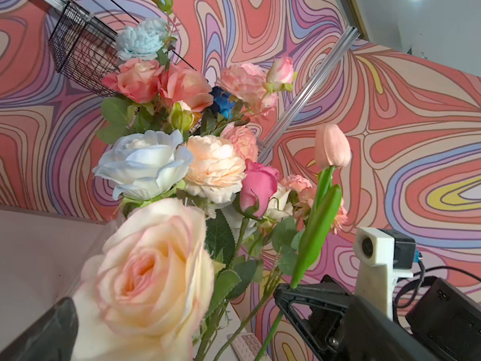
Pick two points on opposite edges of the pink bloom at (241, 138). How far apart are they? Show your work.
Real span ≈ 5.6 cm
Opposite edges: (228, 124), (258, 156)
Apparent span = √((258 - 228)² + (156 - 124)²) = 44 px
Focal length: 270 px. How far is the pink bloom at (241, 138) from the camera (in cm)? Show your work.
Distance = focal length · real span / apparent span = 270 · 5.6 / 44 = 34.4 cm
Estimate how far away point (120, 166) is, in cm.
21.6
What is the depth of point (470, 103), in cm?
70.9
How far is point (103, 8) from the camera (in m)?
0.577
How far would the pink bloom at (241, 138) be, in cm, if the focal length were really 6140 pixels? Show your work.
Distance = focal length · real span / apparent span = 6140 · 5.6 / 44 = 781.5 cm
